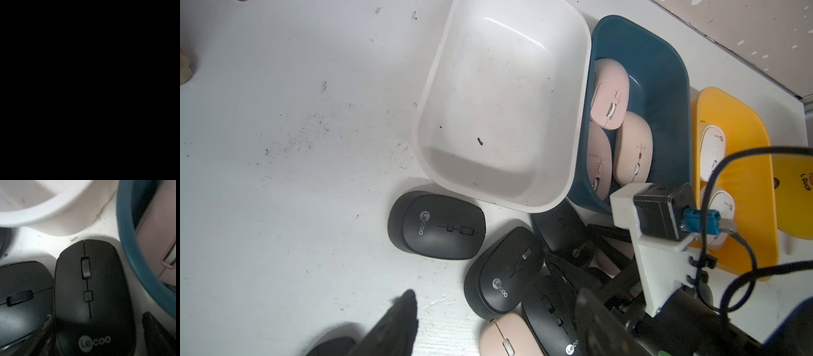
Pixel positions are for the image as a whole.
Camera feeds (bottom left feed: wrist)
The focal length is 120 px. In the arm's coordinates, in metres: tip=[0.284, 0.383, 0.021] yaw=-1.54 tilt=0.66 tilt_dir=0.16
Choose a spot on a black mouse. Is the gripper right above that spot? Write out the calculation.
Black mouse: at (92, 293)
Where the gripper would land: (101, 318)
Offset right in the image ≈ -0.005 m
Offset up in the image ≈ 0.021 m
Image right, in the arm's axes = (cos(yaw), sin(yaw)) = (cos(-1.54), sin(-1.54)) = (0.031, -1.000)
Image up, in the arm's axes = (-sin(yaw), cos(yaw)) = (1.000, 0.031)
Move = offset right × image right + offset up × image up = -0.005 × (0.031, -1.000) + 0.021 × (1.000, 0.031) = (0.021, 0.006) m
Goal = tip + move = (0.284, 0.383) + (0.021, 0.006) = (0.305, 0.389) m
Distance to move = √(0.021² + 0.006²) = 0.022 m
Lined up (within 0.02 m)? 0.022 ≥ 0.02, so no
